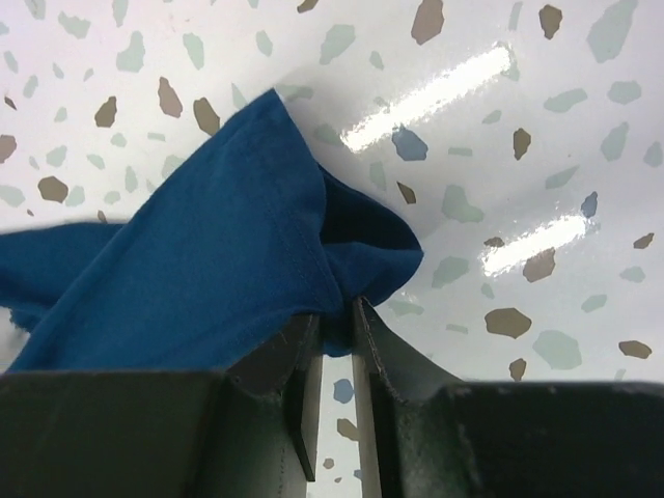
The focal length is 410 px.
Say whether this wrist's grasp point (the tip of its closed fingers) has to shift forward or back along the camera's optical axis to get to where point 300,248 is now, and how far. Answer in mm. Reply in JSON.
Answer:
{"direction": "forward", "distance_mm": 25}

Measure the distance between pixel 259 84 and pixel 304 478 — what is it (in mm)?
177

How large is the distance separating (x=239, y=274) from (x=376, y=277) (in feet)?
0.217

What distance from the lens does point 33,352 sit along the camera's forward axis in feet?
0.801

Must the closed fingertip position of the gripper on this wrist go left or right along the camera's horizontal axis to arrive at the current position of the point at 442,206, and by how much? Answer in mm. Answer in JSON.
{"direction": "right", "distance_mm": 49}

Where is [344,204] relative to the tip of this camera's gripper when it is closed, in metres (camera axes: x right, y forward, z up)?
(0.004, 0.044, 0.042)

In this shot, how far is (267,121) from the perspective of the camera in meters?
0.186

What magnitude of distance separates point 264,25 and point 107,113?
101mm

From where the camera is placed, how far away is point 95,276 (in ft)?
0.755

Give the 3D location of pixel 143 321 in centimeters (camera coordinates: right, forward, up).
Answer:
(-10.9, 22.6, -3.6)

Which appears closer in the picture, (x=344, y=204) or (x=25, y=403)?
(x=25, y=403)

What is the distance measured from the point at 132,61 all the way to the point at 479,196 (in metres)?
0.188

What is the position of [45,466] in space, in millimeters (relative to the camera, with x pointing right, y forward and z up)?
(-21, 29, -15)

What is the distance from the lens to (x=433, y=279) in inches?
7.95

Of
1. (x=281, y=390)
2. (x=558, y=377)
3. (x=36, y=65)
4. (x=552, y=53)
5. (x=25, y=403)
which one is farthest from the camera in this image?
(x=36, y=65)

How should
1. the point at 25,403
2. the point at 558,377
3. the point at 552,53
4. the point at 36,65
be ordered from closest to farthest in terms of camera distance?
the point at 25,403 < the point at 552,53 < the point at 558,377 < the point at 36,65

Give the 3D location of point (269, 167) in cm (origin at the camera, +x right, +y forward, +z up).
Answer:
(-3.2, 18.4, 4.0)

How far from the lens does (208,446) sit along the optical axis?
0.033m

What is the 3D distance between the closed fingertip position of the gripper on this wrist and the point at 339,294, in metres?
0.010

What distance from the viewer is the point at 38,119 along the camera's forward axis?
0.231 metres

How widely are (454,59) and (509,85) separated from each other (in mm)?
26

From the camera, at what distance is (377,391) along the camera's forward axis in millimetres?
67

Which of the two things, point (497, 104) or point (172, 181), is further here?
point (172, 181)

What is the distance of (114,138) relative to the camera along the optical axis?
0.223m

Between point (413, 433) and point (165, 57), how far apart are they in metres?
0.221

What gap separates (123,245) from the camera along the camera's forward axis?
0.741 ft

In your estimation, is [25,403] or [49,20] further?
[49,20]
